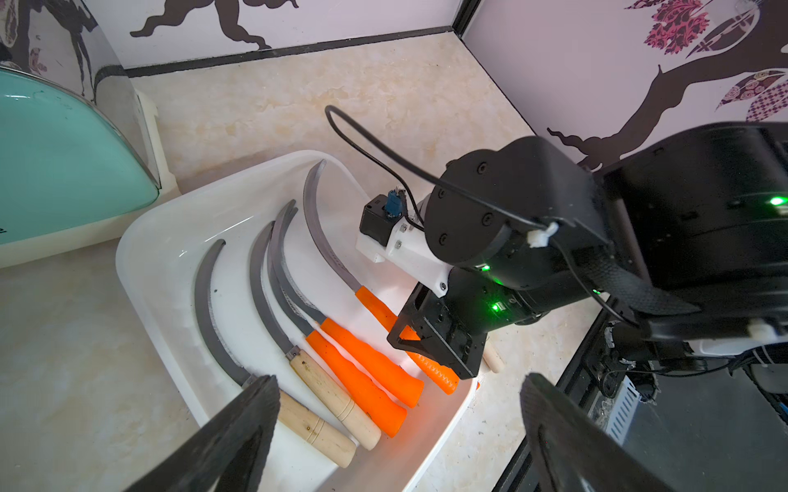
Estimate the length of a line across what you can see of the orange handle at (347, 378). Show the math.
Real size ≈ 13.4 cm
Opposite edges: (310, 345), (400, 426)
Size in the image = √((400 − 310)² + (426 − 345)²) = 121 px
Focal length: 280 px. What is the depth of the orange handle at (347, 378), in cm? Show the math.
Distance from the camera = focal length × real size ÷ size in the image = 280 × 13.4 ÷ 121 = 31.0 cm
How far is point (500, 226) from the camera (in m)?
0.12
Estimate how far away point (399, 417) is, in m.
0.32
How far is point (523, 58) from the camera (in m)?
0.71
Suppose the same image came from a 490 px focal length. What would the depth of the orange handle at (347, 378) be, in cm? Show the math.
Distance from the camera = focal length × real size ÷ size in the image = 490 × 13.4 ÷ 121 = 54.3 cm
